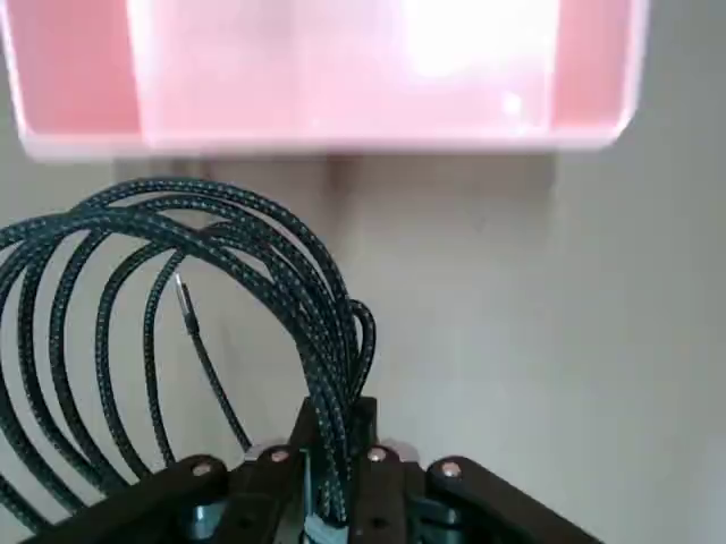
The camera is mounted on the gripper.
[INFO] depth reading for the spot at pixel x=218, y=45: 12.5 inches
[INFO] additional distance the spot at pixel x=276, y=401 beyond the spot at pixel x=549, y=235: 2.0 inches
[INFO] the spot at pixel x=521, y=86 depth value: 11.8 inches
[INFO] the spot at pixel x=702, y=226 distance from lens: 12.3 inches
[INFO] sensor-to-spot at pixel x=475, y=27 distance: 11.7 inches
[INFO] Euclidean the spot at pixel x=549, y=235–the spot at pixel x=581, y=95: 4.1 inches
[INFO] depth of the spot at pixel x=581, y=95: 9.7 inches
